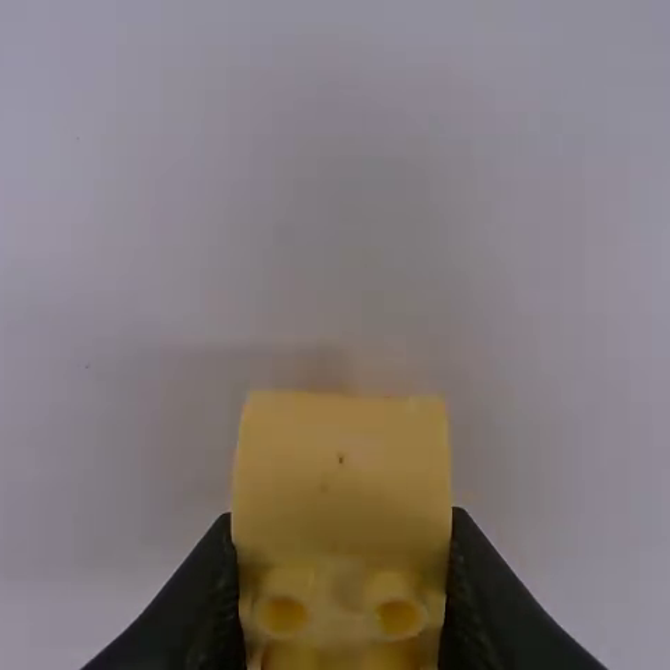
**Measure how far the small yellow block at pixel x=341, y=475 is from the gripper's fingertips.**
22 millimeters

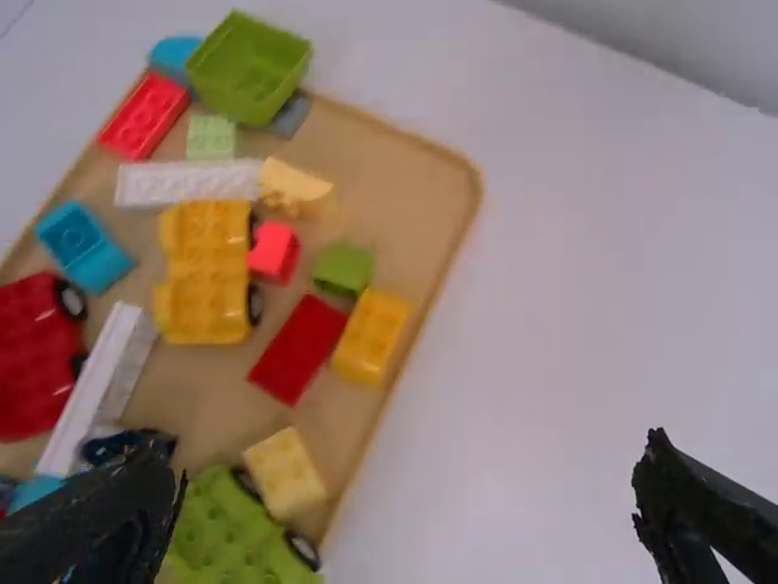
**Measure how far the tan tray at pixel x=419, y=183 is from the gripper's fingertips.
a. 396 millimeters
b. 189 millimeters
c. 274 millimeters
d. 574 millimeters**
c

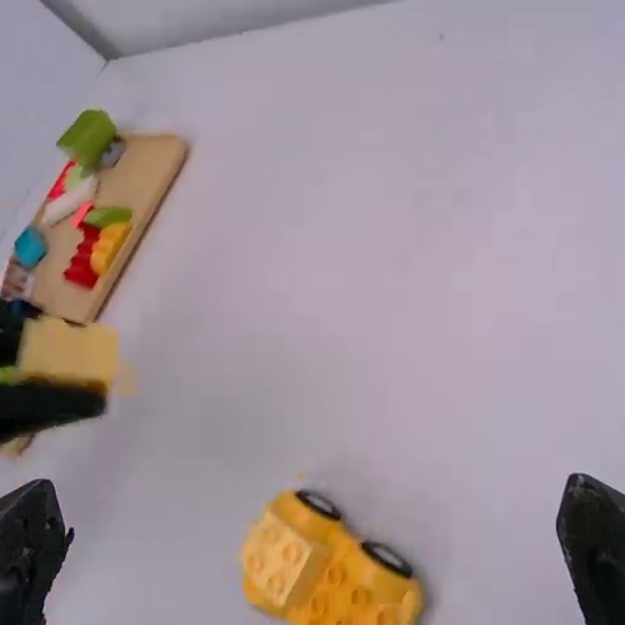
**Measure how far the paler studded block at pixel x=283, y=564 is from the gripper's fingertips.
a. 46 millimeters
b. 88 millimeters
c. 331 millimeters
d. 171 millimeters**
d

